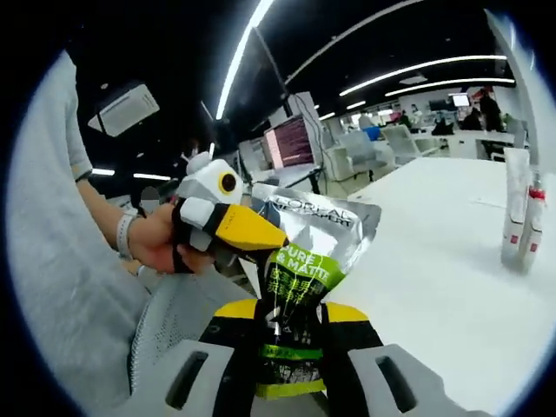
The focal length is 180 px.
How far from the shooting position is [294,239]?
0.113 metres

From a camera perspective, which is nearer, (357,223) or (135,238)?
(357,223)

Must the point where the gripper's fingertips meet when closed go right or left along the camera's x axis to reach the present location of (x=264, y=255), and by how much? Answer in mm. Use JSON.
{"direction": "left", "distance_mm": 27}

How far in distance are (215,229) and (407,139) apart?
2004 millimetres

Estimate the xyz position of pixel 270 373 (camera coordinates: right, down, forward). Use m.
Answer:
(-0.009, 0.074, 0.064)

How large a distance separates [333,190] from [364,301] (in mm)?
3179

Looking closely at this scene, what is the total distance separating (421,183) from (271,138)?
2.422 feet

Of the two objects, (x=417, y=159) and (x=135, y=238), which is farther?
(x=417, y=159)

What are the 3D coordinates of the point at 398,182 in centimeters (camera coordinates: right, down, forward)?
(45.5, -14.7, 66.2)

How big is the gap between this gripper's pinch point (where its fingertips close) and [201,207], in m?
0.104

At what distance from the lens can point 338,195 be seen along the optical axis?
300.7 cm

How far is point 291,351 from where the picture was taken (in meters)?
0.072

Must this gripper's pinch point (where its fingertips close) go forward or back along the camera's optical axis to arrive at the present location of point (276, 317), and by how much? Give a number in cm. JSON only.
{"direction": "back", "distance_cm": 4.1}

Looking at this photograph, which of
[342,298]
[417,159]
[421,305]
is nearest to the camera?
[421,305]

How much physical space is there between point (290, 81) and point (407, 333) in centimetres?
477.0

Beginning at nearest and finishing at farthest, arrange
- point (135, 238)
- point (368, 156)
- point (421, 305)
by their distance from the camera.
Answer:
point (135, 238)
point (421, 305)
point (368, 156)

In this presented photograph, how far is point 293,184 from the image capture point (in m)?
0.673

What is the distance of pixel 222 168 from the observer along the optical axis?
0.678 ft

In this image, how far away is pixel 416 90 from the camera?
11.395ft

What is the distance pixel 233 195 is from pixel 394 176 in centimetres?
77.5

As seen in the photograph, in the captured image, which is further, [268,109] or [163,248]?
[268,109]

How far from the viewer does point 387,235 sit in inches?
14.88

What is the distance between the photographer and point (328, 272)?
0.097 meters

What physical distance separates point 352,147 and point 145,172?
5.181 metres

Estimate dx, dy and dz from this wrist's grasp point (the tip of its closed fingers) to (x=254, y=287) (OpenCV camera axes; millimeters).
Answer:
(-88, 99, 250)

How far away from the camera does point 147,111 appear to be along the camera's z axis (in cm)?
176.7

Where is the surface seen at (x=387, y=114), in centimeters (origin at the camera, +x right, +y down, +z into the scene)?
(309.3, -323.1, 450.2)
